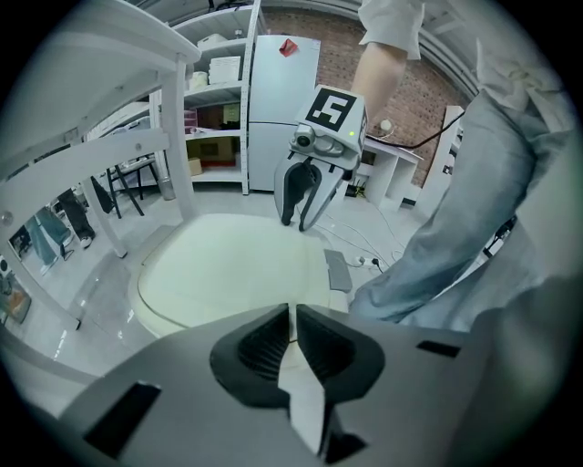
Question: Of the spot at pixel <187, 185> and the fridge located at <282, 110>, which has the smaller depth?
Answer: The spot at pixel <187, 185>

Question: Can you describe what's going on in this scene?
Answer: A person in light blue jeans is holding a gripper with a black and white square marker on it, above a pale, rounded lid-like surface. Another gripper's dark fingers are visible at the bottom of the view. Behind them is a bright room with white shelves, a fridge and a brick wall.

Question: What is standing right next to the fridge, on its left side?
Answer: White shelves

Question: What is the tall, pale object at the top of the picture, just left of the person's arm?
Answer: A fridge

Question: Please tell me the depth of the spot at pixel <403, 192> as seen from the camera. A rough figure will do.
Answer: 1.5 metres

